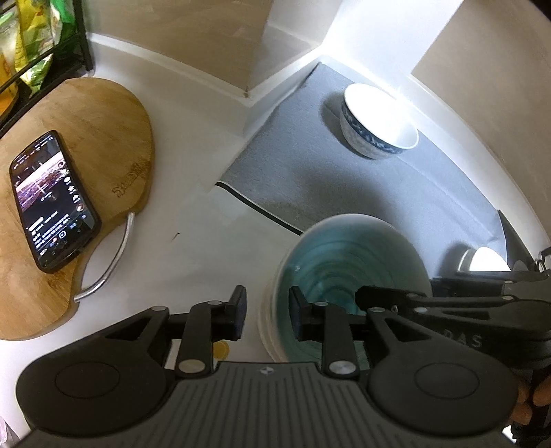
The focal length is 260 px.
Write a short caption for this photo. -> A black gripper reaches toward a teal bowl-like dish on a white countertop.
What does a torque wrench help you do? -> It helps you tighten a bolt or nut to a specific torque.
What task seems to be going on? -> Handling a teal dish
Give me the range from the camera to pixel (78, 99). [m] Round it. -> 0.24
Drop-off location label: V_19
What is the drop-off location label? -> V_19
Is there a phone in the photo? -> Yes, a phone is lying at the left.
